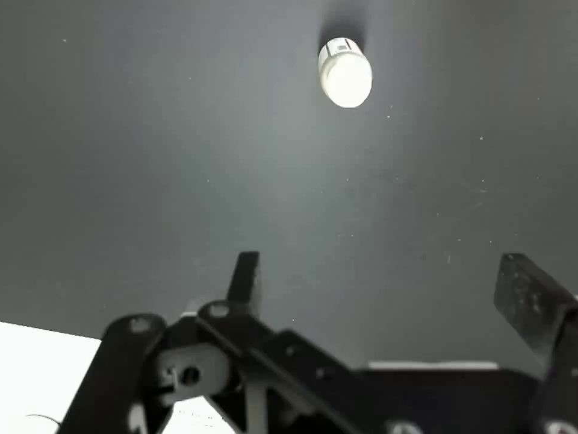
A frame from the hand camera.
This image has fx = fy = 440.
Give the pixel coordinates of a bottle. (Use "null" if it's out of view.)
[346, 78]
Measure how far point [398, 339] and point [102, 75] are from each other. In mm, please.
582
